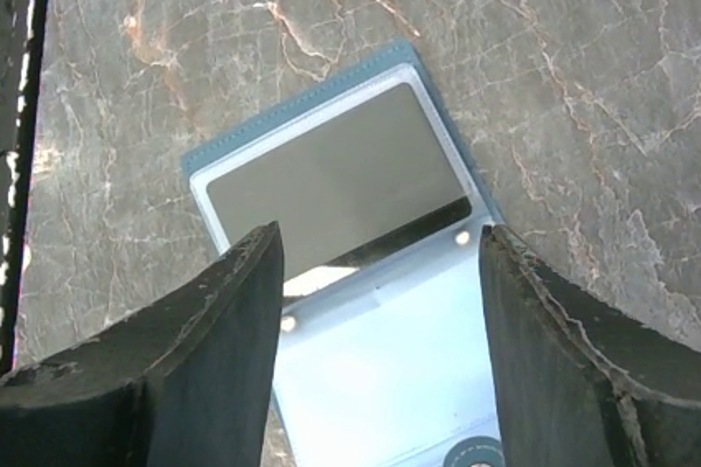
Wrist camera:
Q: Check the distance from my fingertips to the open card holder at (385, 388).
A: 0.109 metres.
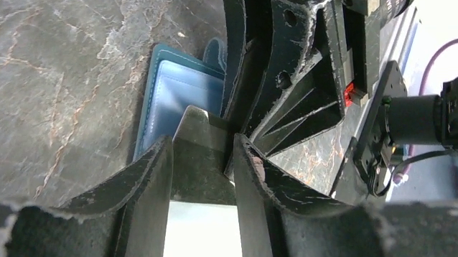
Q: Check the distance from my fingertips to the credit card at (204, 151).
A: 0.032 metres.
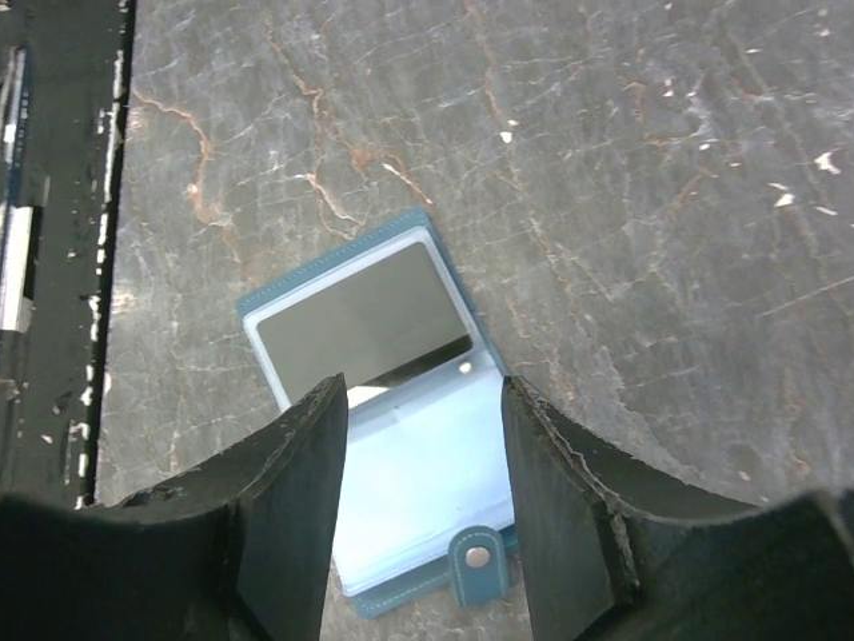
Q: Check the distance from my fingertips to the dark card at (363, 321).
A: 0.112 metres.
